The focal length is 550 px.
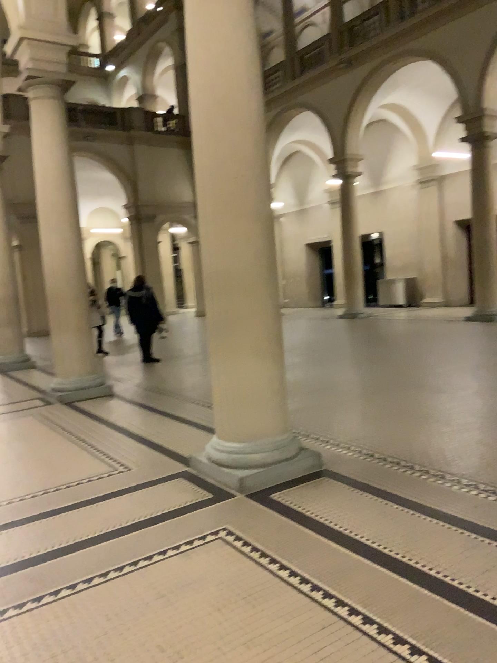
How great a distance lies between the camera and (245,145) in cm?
376

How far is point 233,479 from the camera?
3.75 m

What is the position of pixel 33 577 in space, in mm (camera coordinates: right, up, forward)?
(-1070, -1267, 2760)

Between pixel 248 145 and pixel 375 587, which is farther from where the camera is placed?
pixel 248 145

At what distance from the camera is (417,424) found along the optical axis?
4.73 m

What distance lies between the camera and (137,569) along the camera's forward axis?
2770 millimetres

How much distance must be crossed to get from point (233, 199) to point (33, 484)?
2540 mm

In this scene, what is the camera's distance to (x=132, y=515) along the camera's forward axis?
343cm

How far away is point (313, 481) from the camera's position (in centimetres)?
381

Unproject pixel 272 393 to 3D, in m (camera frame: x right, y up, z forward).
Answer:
(0.17, -0.49, 3.92)

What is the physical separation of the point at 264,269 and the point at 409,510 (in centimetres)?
178

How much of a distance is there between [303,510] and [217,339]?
126 cm

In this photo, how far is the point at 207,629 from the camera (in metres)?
2.27

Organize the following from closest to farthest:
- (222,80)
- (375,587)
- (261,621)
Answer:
(261,621) → (375,587) → (222,80)

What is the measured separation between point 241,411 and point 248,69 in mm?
2365

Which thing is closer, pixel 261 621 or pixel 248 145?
pixel 261 621

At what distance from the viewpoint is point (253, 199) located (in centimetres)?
376

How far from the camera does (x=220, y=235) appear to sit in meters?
3.74

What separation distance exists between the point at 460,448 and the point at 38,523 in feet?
9.83

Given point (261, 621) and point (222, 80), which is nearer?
point (261, 621)

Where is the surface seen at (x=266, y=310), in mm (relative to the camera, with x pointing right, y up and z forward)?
(134, 94, 3848)

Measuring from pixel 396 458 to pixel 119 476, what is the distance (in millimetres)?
2082

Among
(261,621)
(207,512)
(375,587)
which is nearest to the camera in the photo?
(261,621)
